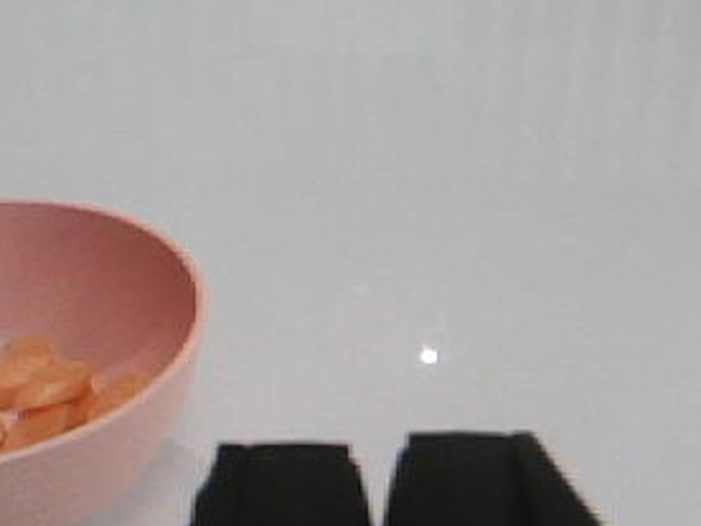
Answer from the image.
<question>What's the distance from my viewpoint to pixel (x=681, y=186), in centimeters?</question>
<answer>Its depth is about 55.4 cm.</answer>
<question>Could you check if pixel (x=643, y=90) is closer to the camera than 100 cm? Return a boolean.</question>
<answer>true</answer>
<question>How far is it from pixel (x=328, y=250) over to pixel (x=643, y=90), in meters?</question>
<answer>Close to 0.235 m.</answer>
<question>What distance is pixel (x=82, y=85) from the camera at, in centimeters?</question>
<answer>Its depth is about 63.4 cm.</answer>
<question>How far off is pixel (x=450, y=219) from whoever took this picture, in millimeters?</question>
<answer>About 524 mm from the camera.</answer>
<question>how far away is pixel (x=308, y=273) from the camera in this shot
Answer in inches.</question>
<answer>That's 19.1 in.</answer>
